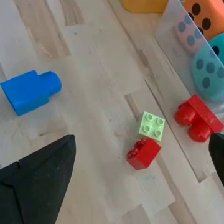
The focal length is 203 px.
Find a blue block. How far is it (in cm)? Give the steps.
Pixel: (30, 91)
Endpoints: (8, 100), (58, 77)
Span in pixels = √((58 - 8)² + (100 - 77)²) = 55 px
Real span ≈ 5.9 cm
Depth = focal length × real span / span in pixels = 203 × 5.9 / 55 = 21.8 cm
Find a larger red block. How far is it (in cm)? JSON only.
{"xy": [198, 118], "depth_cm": 28.6}
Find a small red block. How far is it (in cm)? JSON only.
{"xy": [143, 152], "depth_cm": 23.3}
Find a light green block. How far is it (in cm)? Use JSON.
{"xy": [152, 125], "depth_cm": 26.4}
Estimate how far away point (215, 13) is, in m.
0.29
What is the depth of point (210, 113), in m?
0.29
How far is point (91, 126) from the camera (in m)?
0.26
